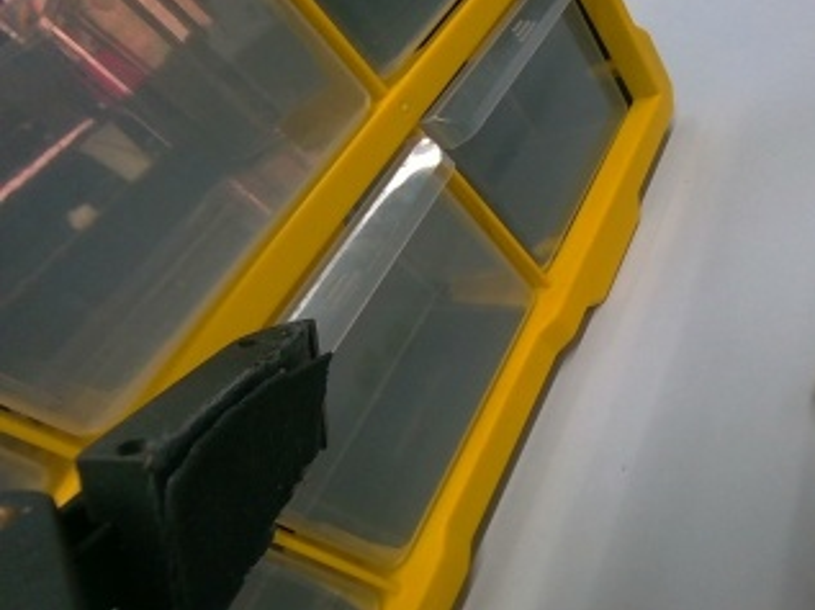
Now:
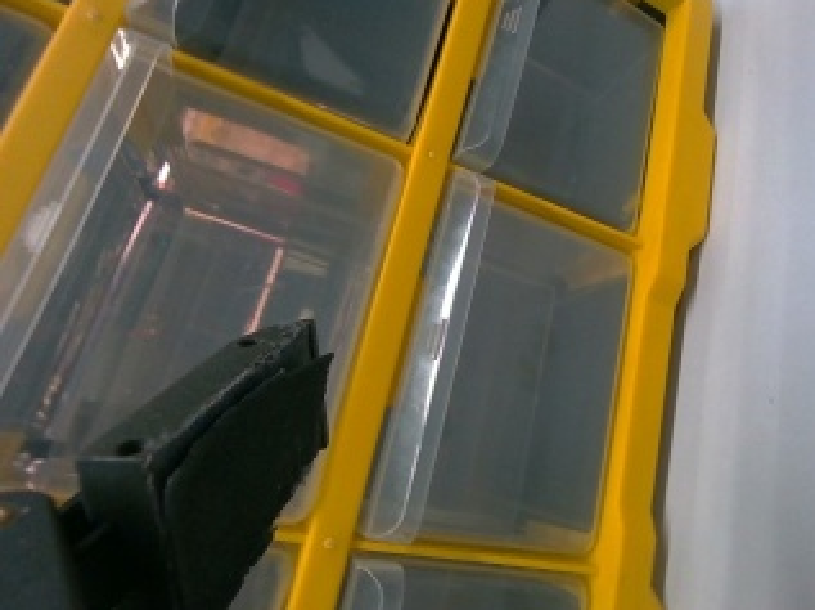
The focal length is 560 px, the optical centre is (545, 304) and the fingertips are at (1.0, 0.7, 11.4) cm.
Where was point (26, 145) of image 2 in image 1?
out of view
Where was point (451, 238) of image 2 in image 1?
[392, 196]
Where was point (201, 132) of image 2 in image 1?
out of view
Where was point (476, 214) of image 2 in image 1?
[427, 185]
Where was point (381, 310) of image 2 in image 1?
[284, 244]
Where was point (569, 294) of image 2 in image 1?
[450, 305]
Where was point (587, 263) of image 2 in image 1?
[484, 282]
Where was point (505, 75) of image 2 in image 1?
[499, 73]
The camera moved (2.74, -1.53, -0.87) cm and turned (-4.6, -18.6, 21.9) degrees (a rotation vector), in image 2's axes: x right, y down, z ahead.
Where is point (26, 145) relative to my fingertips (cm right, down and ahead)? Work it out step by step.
In image 1: out of view, so can't triangulate
Depth ≈ 13.8 cm
Right of the camera = (x - centre x) · depth / focal length = (26 - 545) · 13.8 / 560 = -12.8 cm
Down from the camera = (y - centre y) · depth / focal length = (145 - 304) · 13.8 / 560 = -3.9 cm
Offset = (right, down, depth) - fingertips = (-12.8, -3.9, 13.8) - (1.0, 0.7, 11.4) = (-13.8, -4.6, 2.4) cm
Between the fingers? no
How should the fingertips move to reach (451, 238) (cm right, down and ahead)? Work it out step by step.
In image 1: (392, 196)
Lens distortion: small
With the camera's turn undone = (392, 196) rotated by (4.6, 18.6, -21.9) degrees = (536, 185)
Disparity in x = 536 - 451 = 85 px
Pixels from centre = 536 - 545 = -9 px
Depth = (focal length · move right - pixels from centre · move ahead) / disparity = (560 · 2.74 - (-9) · (-0.87)) / 85 = (1534.4 - 7.83) / 85 = 1526.57 / 85 = 18.0 cm
Right of the camera = (x - centre x) · depth / focal length = (451 - 545) · 18.0 / 560 = -3.0 cm
Down from the camera = (y - centre y) · depth / focal length = (238 - 304) · 18.0 / 560 = -2.1 cm
Offset = (right, down, depth) - fingertips = (-3.0, -2.1, 18.0) - (1.0, 0.7, 11.4) = (-4.0, -2.8, 6.6) cm
Between the fingers? no
